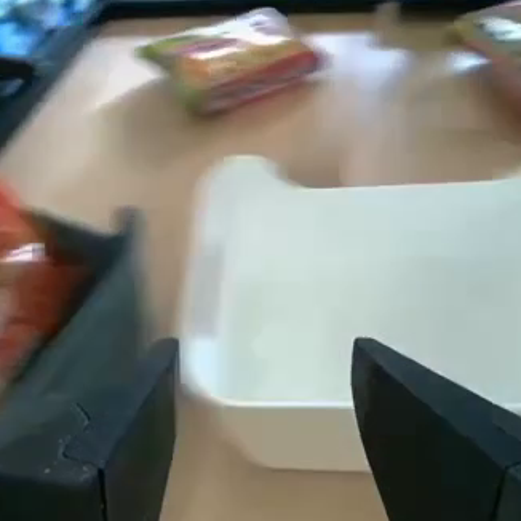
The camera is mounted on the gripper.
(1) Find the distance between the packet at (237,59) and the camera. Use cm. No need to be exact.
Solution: 42 centimetres.
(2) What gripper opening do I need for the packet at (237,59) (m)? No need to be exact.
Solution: 0.12 metres.
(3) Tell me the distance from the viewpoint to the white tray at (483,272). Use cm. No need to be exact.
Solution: 29 centimetres.
